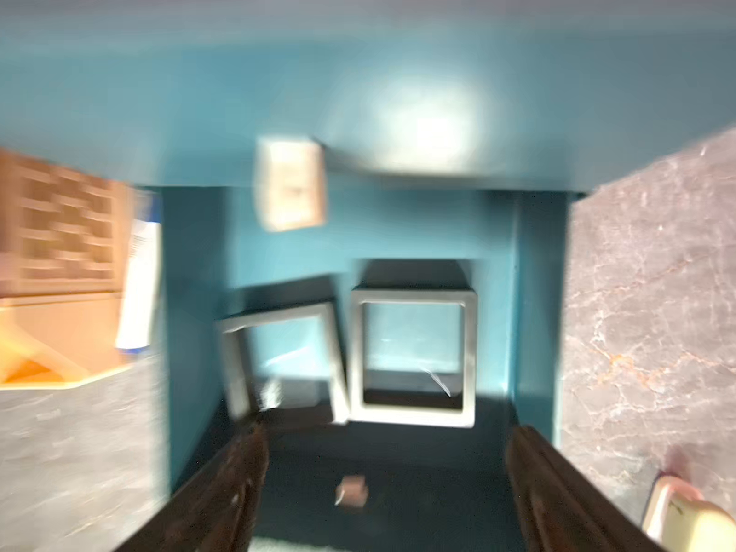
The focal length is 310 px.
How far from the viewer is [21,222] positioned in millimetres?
231

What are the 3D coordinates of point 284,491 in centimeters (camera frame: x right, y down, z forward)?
(-4.7, 11.4, 18.0)

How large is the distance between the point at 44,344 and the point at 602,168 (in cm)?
34.8

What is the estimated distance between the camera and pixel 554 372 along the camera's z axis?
12.5 cm

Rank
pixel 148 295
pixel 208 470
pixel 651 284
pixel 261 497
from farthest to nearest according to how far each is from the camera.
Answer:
1. pixel 148 295
2. pixel 651 284
3. pixel 261 497
4. pixel 208 470

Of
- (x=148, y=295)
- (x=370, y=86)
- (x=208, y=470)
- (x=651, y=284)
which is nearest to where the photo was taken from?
(x=370, y=86)

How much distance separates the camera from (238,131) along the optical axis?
7.5cm

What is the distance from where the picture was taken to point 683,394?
226mm

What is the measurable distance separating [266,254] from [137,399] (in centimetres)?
21.9

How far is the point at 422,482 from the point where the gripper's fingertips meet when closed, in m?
0.111

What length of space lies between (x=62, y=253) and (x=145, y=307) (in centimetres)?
6.9

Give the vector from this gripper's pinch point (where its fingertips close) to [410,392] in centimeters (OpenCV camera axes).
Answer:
(2.1, 1.6, 9.0)

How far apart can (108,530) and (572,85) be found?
0.451m

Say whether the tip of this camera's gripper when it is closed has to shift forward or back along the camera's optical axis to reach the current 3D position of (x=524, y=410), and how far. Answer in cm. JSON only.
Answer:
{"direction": "forward", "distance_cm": 6.6}

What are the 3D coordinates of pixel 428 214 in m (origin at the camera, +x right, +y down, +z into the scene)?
(0.036, -0.034, 0.180)

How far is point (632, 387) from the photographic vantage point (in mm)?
232

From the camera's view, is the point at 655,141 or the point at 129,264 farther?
the point at 129,264

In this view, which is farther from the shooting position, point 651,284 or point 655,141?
point 651,284

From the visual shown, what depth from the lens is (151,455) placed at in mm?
297

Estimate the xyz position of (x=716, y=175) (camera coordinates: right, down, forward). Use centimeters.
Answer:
(26.8, -7.2, 22.3)

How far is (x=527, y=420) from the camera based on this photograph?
0.157m

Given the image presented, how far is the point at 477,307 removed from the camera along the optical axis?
0.165m

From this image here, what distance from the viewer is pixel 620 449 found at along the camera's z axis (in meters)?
0.233

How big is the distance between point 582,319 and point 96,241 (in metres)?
0.415

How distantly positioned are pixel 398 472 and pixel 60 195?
1.056ft

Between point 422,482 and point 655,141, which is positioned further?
point 422,482

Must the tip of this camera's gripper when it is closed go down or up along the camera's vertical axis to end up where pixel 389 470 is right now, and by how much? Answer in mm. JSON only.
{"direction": "down", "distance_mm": 62}
